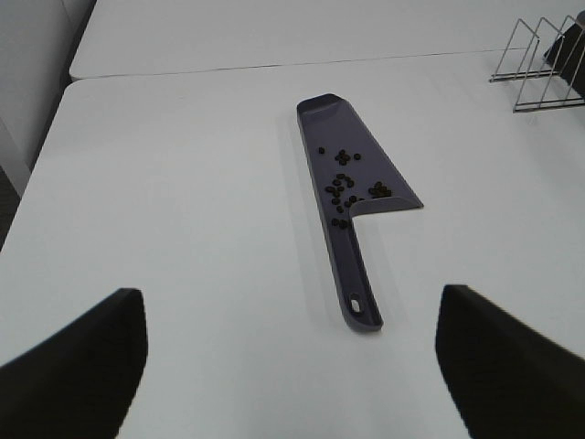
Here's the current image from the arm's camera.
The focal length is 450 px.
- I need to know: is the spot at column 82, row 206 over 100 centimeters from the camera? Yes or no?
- No.
